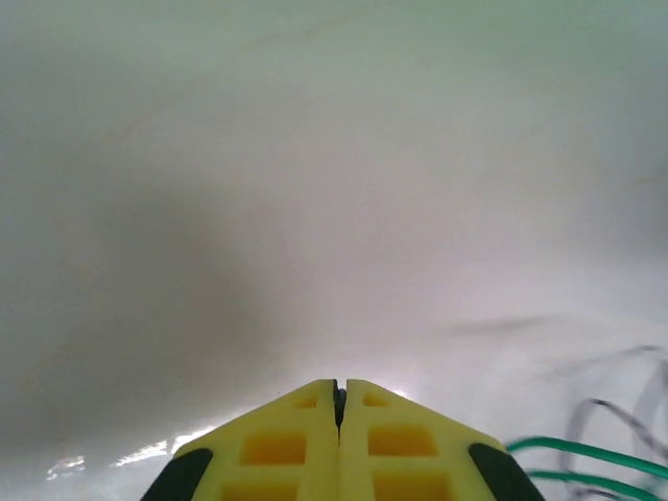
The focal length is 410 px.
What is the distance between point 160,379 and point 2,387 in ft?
0.113

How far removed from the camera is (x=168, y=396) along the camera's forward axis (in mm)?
110

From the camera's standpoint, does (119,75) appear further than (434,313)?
No

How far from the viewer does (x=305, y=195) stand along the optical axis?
121 millimetres

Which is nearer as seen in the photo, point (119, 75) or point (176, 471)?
point (176, 471)

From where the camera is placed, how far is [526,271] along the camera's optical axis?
156 mm

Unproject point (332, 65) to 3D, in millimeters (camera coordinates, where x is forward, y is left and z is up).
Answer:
(122, 1, 55)

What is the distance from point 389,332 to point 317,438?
71 millimetres

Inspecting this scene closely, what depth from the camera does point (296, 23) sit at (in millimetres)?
117

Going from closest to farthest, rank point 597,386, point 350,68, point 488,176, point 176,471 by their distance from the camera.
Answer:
point 176,471 → point 350,68 → point 488,176 → point 597,386

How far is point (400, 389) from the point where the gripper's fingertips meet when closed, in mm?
50

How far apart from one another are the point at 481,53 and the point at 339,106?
59 mm

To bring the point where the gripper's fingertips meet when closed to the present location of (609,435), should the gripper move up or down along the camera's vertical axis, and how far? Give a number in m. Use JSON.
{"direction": "down", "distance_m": 0.048}

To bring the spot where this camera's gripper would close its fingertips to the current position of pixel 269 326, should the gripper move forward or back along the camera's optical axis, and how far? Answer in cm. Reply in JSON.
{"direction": "forward", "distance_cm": 2.6}

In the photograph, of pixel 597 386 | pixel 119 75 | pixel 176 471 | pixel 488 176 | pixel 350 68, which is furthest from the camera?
pixel 597 386

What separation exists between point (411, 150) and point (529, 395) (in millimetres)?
107

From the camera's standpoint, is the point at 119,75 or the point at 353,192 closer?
the point at 119,75

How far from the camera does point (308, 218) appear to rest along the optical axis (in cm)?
12.2

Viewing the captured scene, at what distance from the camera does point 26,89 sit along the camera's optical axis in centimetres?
9.4

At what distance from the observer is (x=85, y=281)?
3.98 inches

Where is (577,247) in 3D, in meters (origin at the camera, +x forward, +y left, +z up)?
(0.166, -0.099, 0.001)

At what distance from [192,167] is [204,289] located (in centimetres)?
3.3

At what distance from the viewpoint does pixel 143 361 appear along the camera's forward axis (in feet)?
0.351

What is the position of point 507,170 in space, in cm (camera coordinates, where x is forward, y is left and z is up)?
(15.0, -6.3, 2.9)

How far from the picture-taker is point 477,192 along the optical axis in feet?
0.476

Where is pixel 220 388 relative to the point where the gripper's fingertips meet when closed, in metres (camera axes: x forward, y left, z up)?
(0.022, 0.034, -0.004)

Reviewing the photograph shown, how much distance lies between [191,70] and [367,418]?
3.75 inches
